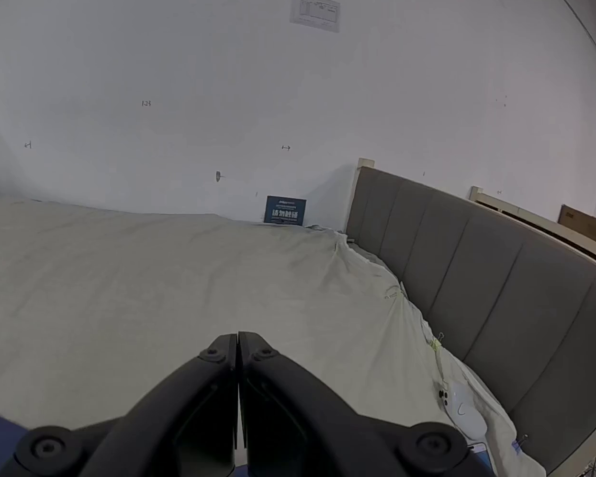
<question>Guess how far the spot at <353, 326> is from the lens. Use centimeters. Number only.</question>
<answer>56.8</answer>
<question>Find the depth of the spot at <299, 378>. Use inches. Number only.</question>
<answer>3.0</answer>
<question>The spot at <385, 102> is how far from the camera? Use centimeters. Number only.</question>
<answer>114.1</answer>
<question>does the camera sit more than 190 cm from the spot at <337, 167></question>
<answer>No.</answer>
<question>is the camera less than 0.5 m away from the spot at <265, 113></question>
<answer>No.</answer>
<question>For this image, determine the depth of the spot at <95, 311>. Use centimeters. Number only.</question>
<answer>42.1</answer>
